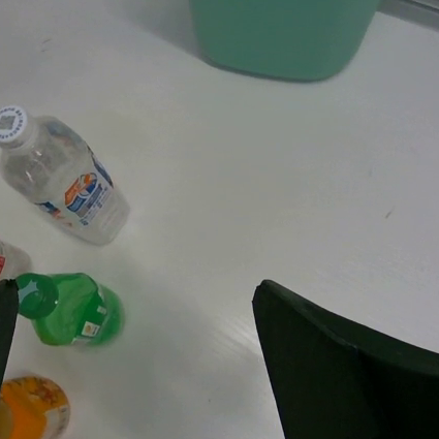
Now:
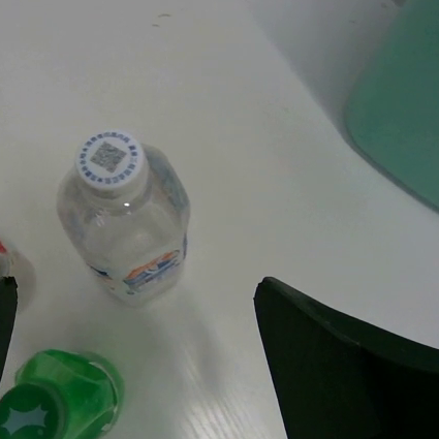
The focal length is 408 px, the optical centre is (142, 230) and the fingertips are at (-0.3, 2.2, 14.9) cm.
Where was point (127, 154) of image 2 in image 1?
[16, 116]
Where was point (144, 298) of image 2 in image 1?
[104, 230]
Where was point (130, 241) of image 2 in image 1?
[54, 174]
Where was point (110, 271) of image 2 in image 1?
[50, 199]
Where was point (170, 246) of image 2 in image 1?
[83, 168]
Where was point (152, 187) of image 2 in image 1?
[49, 134]
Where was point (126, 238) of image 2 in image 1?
[50, 174]
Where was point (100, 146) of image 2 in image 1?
[0, 119]
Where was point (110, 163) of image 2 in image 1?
[9, 125]
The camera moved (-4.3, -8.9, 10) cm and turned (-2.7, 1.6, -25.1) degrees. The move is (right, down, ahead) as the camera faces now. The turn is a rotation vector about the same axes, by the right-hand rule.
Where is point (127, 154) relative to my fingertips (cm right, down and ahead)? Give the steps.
Same point in image 1: (16, 116)
Lens distortion: small
Without the rotation = (16, 116) rotated by (2.7, -1.6, 25.1) degrees = (68, 48)
Shift in y = 48 - 154 = -106 px
Pixels from centre = 48 - 230 = -182 px
Depth = (focal length × move down - pixels from centre × move ahead) / shift = (408 × (-8.9) - (-182) × 10) / (-106) = (-3631.2 - (-1820)) / (-106) = -1811.2 / (-106) = 17.1 cm
Right of the camera = (x - centre x) × depth / focal length = (127 - 142) × 17.1 / 408 = -0.6 cm
Down from the camera = (y - centre y) × depth / focal length = (154 - 230) × 17.1 / 408 = -3.2 cm
From the fingertips = (right, down, depth) - fingertips = (-0.6, -3.2, 17.1) - (-0.3, 2.2, 14.9) = (-0.3, -5.4, 2.2) cm
Is that point where the fingertips would close? no
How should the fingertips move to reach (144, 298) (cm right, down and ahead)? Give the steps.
Same point in image 1: (104, 230)
Lens distortion: small
Without the rotation = (104, 230) rotated by (2.7, -1.6, 25.1) degrees = (101, 193)
Shift in y = 193 - 298 = -105 px
Pixels from centre = 193 - 230 = -37 px
Depth = (focal length × move down - pixels from centre × move ahead) / shift = (408 × (-8.9) - (-37) × 10) / (-105) = (-3631.2 - (-370)) / (-105) = -3261.2 / (-105) = 31.1 cm
Right of the camera = (x - centre x) × depth / focal length = (144 - 142) × 31.1 / 408 = 0.2 cm
Down from the camera = (y - centre y) × depth / focal length = (298 - 230) × 31.1 / 408 = 5.2 cm
From the fingertips = (right, down, depth) - fingertips = (0.2, 5.2, 31.1) - (-0.3, 2.2, 14.9) = (0.5, 3.0, 16.2) cm
Is that point where the fingertips would close? no
